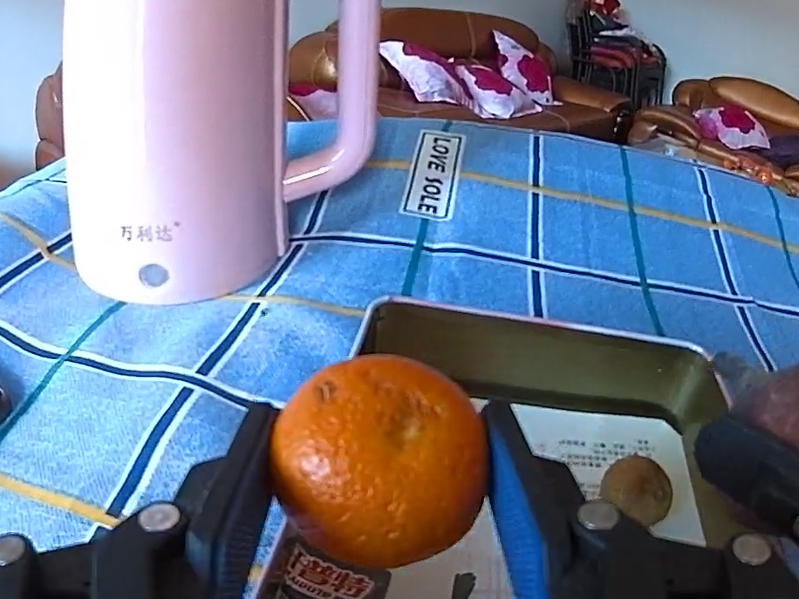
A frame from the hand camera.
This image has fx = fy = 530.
If someone claimed the pink kettle is smaller than the orange mandarin at <379, 461>, would they be in error?
Yes.

Say someone nudges the pink kettle straight toward the middle of the picture. Would it slide left or right?
Right.

To keep the small brownish fruit at <637, 489> from colliding with the orange mandarin at <379, 461>, which sideways direction in the image should it not be moved, left or right?
Left.

If a text caption were centered exactly between the orange mandarin at <379, 461> and the pink kettle, on which side of the caption would the pink kettle be: right or left?
Left.

Would the pink kettle need a longer hook than the orange mandarin at <379, 461> to pull it in to the camera?
Yes.

To put the small brownish fruit at <637, 489> at the image centre by turning the camera, should the camera turn left or right?
Right.

